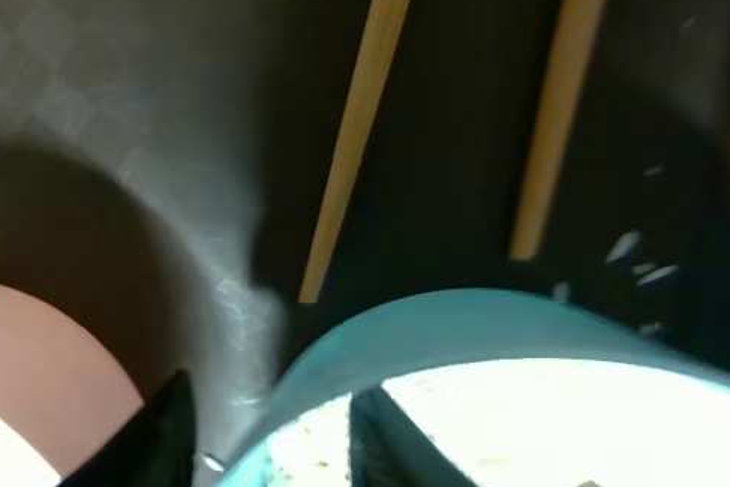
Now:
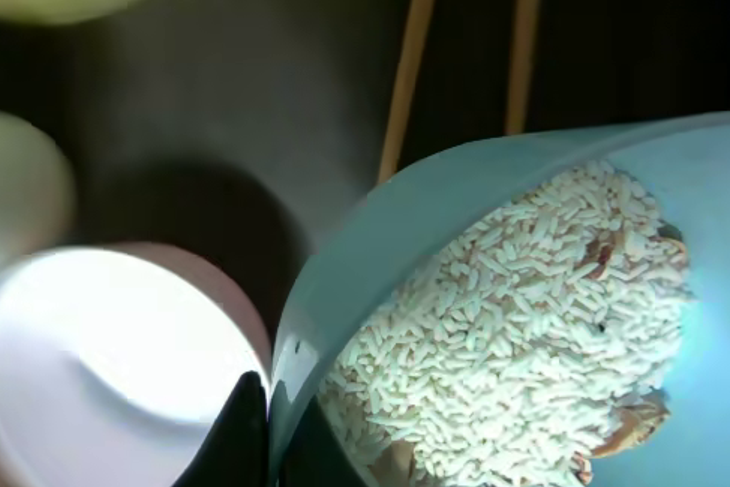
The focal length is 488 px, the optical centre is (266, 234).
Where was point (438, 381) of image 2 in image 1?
out of view
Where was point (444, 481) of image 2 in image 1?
out of view
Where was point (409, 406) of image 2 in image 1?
out of view
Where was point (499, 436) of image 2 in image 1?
out of view
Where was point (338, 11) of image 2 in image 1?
out of view
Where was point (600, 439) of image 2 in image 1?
out of view
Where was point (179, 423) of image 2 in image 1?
out of view
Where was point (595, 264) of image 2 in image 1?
out of view
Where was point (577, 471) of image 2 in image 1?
out of view
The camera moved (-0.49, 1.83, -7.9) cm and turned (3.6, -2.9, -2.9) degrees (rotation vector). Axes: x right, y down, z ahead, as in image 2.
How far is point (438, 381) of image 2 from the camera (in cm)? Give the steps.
In image 1: out of view, so can't triangulate
Depth: about 12.8 cm
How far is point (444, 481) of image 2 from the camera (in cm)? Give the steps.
In image 1: out of view, so can't triangulate
Depth: about 12.9 cm
